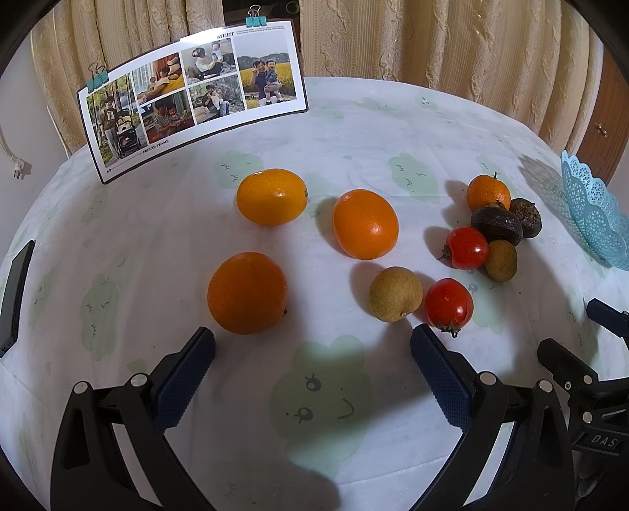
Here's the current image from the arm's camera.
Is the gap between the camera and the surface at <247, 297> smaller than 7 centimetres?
no
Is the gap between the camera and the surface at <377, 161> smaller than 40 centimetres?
yes
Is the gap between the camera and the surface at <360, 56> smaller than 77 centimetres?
yes
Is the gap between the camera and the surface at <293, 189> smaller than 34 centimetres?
yes
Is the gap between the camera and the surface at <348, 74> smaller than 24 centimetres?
no
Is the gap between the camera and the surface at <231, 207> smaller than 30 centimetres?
yes
